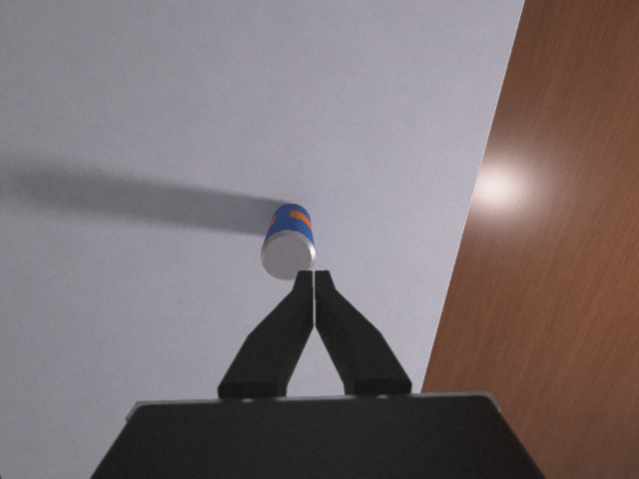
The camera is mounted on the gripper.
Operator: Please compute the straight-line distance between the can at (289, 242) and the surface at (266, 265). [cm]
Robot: approx 3.2 cm
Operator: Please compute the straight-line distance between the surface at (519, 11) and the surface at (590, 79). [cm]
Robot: approx 94.7 cm
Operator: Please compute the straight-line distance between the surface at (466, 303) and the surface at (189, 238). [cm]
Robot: approx 117.4 cm
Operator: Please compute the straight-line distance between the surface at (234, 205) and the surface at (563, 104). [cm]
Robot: approx 118.8 cm
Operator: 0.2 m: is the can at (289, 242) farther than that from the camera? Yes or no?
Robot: Yes.
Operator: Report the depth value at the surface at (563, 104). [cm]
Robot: The depth is 97.1 cm.
